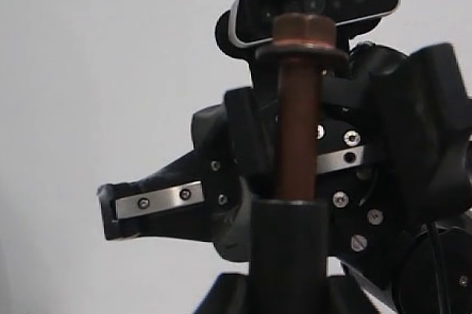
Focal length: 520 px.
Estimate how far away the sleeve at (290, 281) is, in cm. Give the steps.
Physical span ≈ 1.6 cm
Endpoints: (249, 280), (325, 282)
Span in the image = √((325 − 249)² + (282 − 280)²) = 76 px
Distance from the camera = focal length × physical span / span in the image = 520 × 1.6 / 76 = 10.9 cm
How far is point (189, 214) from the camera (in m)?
0.20
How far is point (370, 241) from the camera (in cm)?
20.6
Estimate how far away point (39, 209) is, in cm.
82.2
